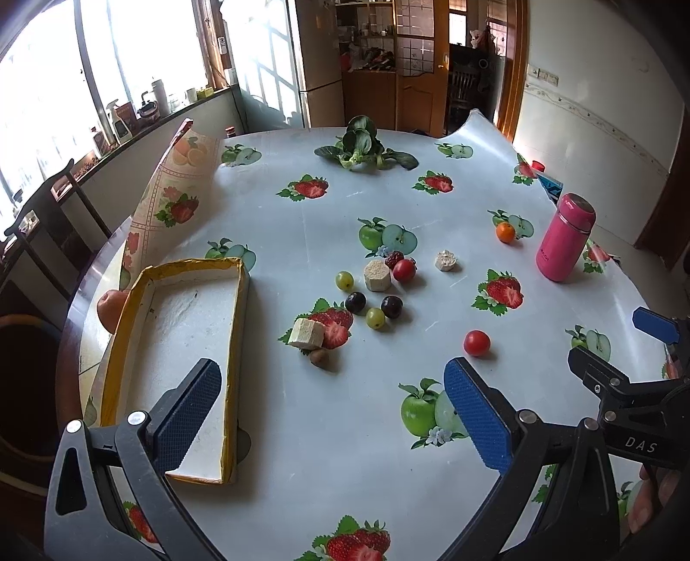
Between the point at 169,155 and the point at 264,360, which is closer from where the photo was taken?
the point at 264,360

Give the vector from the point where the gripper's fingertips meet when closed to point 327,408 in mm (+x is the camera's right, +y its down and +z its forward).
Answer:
(-5, 100, 134)

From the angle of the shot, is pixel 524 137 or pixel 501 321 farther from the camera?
pixel 524 137

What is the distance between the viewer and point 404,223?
0.424 metres

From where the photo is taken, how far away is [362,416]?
10.02 inches

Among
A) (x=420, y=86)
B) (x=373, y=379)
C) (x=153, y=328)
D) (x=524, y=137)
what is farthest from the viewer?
(x=420, y=86)

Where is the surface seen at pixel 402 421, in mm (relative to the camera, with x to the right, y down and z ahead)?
(74, 144, 244)

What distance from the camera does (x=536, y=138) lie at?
4.466 feet

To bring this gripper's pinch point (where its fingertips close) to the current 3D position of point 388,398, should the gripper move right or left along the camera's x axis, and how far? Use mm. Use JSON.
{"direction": "right", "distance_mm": 61}

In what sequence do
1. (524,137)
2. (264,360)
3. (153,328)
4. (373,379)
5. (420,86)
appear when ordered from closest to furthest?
(373,379) < (264,360) < (153,328) < (524,137) < (420,86)

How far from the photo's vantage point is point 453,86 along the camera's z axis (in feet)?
6.941

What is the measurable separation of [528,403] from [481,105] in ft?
10.875

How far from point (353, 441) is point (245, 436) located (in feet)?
0.390

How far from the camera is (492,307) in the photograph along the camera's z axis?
31.3 centimetres

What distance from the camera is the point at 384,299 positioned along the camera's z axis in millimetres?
326

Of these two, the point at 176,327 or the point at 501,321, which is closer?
the point at 501,321

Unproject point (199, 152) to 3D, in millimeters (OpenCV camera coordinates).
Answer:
(-295, -290, 489)

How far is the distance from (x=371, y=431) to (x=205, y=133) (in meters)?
1.781

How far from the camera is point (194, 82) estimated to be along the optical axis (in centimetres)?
117.0

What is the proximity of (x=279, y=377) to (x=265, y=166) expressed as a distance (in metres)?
0.412

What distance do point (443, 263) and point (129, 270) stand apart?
53.4 cm

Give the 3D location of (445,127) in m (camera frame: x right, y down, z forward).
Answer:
(1.088, -1.492, 2.066)

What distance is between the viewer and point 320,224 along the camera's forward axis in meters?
0.424

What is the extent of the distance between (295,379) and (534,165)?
7.368ft

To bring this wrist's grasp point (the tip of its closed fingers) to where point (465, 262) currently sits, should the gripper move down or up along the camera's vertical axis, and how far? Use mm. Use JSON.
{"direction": "up", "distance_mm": 67}

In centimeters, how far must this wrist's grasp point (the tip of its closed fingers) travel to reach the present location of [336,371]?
17.4

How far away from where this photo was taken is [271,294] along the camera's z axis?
1.204 ft
